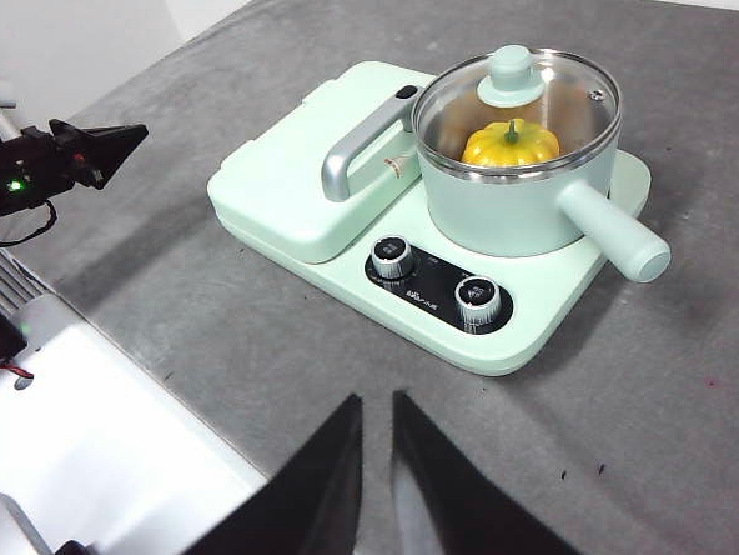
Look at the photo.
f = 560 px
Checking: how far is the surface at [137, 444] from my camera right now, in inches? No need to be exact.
19 in.
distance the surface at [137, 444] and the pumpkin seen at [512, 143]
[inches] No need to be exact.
16 in.
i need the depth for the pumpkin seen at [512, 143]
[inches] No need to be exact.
19 in.
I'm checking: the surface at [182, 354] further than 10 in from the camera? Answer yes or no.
Yes.
